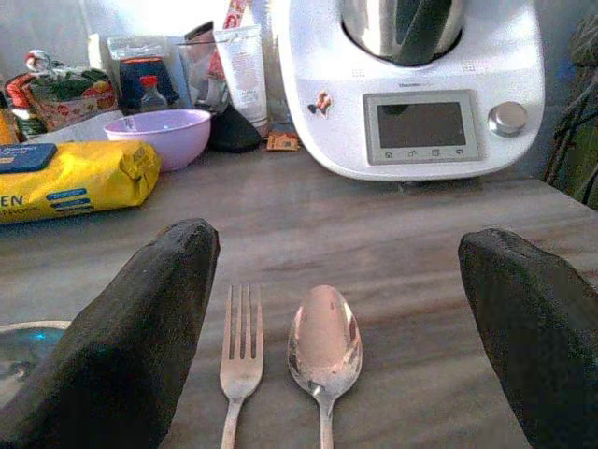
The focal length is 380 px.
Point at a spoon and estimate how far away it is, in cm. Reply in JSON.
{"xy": [324, 346], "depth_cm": 19.8}
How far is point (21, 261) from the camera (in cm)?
32.1
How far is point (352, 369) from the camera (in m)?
0.193
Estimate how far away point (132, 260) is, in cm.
7.5
